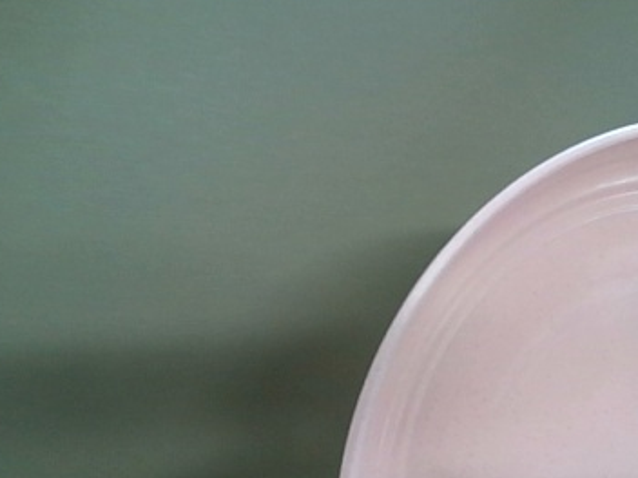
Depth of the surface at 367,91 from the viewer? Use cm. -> Approximately 28.5 centimetres.
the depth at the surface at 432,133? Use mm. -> Approximately 293 millimetres.
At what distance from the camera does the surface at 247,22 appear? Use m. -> Approximately 0.272 metres.
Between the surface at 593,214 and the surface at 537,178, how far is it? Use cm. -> Approximately 2.3 centimetres.
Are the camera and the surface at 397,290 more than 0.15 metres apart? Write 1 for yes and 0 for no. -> 1
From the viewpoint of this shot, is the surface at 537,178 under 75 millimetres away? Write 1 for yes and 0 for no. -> 0
